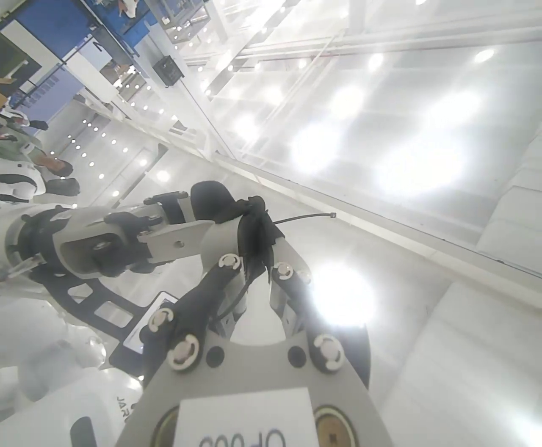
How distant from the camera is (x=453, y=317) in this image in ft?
10.786

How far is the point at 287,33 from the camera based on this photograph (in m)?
5.221

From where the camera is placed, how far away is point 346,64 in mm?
4443

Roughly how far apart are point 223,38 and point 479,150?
22.076ft

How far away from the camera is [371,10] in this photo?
411.6 centimetres

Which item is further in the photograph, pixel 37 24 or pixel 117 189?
pixel 117 189

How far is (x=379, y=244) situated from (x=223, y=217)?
4894mm

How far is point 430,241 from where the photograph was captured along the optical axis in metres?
3.468

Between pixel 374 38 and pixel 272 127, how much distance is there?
278.9 centimetres

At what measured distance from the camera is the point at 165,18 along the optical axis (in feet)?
12.709

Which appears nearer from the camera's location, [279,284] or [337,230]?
[279,284]

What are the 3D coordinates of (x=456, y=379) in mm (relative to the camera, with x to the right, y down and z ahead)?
(3230, 2598, 3108)

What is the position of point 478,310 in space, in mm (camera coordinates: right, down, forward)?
(3652, 1478, 3160)

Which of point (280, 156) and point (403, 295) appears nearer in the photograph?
point (403, 295)

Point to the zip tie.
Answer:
(333, 215)

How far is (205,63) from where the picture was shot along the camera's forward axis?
5798mm

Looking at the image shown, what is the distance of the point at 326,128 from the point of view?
178.83 inches

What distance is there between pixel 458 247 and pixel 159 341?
187.59 inches
